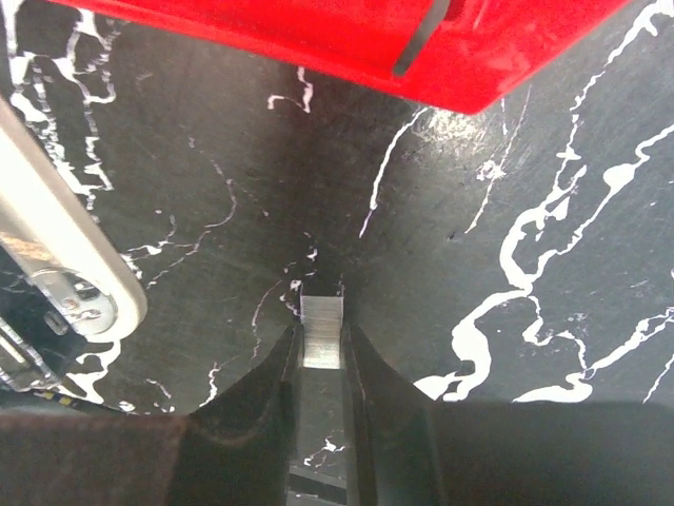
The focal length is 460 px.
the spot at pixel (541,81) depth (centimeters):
10.2
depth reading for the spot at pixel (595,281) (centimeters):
13.7
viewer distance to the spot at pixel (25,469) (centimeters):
3.7
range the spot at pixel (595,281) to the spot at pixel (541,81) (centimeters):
6.6
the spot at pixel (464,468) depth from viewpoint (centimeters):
3.9
